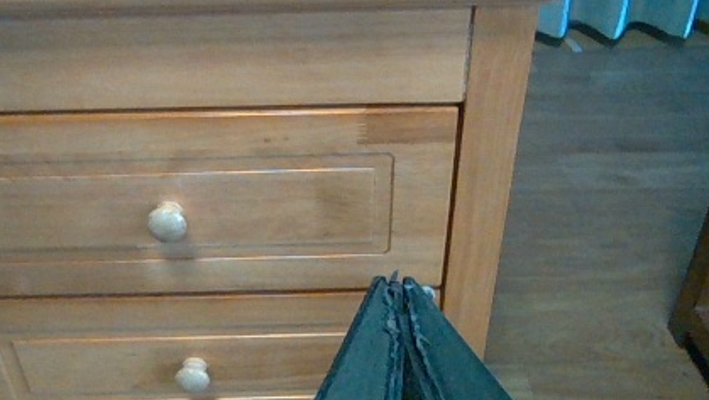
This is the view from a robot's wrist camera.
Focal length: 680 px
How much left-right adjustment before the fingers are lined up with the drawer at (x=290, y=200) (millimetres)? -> left 30 millimetres
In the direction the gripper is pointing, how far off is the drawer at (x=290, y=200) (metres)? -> 0.284 metres
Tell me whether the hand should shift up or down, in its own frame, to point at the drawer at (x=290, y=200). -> down
